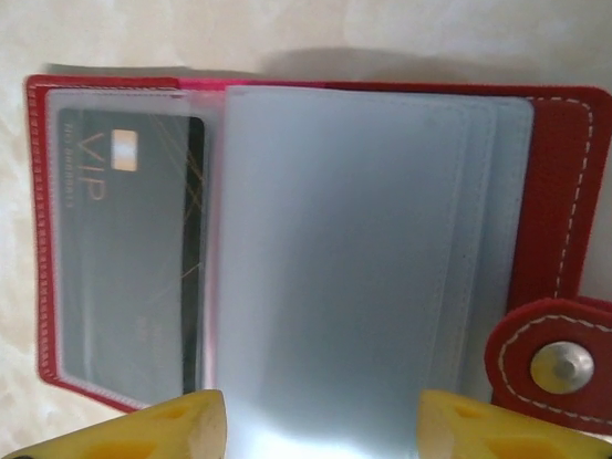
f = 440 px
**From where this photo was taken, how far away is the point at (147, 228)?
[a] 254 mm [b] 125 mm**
[b] 125 mm

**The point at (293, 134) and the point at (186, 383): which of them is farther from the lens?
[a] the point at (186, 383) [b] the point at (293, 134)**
[a] the point at (186, 383)

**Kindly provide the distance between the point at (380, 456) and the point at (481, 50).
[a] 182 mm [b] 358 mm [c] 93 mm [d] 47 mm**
[c] 93 mm

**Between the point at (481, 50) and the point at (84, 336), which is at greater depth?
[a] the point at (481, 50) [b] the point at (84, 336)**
[b] the point at (84, 336)

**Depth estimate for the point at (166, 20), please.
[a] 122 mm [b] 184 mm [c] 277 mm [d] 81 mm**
[a] 122 mm

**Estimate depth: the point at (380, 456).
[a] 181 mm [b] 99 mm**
[b] 99 mm

